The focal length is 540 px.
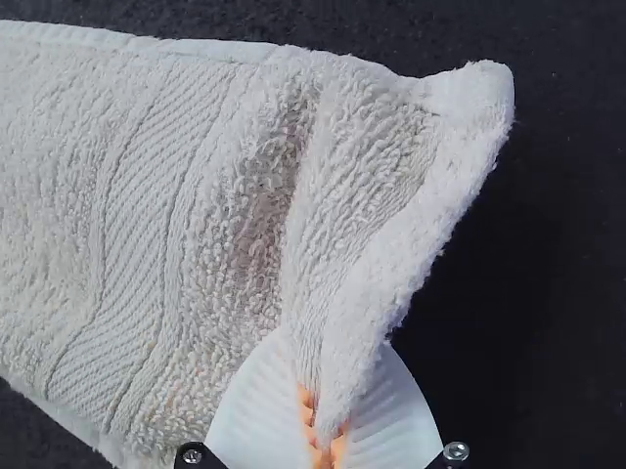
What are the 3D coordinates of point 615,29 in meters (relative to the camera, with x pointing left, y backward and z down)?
(-0.078, -0.110, -0.057)

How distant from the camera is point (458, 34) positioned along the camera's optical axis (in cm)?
12.0

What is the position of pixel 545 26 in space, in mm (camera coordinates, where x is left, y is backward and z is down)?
(-57, -115, -56)

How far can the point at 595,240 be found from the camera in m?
0.11

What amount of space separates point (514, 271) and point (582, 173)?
0.03m

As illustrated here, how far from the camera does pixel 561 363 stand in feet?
0.35

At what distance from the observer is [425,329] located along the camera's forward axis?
11.5 centimetres

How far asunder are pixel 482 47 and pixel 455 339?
0.07m

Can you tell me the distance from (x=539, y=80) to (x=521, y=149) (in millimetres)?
19

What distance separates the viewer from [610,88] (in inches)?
4.29

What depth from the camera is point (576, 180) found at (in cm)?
11.0

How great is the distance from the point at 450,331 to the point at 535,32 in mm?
77

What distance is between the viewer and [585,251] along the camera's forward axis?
0.11 m

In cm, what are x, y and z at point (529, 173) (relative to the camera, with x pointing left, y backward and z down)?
(-4.7, -11.2, -1.6)

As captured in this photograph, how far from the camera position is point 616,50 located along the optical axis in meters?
0.11

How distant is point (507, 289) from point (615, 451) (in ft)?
0.17

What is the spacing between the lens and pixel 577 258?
0.11 meters

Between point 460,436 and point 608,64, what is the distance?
3.85 inches
